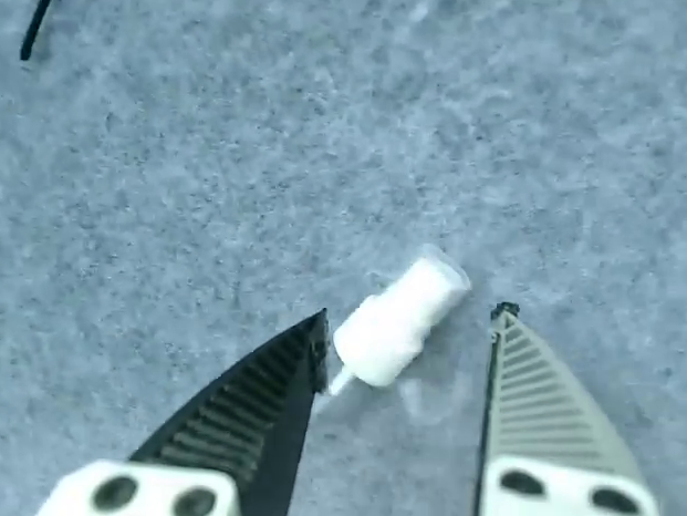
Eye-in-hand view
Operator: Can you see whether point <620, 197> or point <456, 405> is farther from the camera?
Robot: Point <456, 405>
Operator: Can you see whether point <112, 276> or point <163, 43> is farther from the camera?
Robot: Point <112, 276>
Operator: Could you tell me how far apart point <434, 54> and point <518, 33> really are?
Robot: 0.8 inches
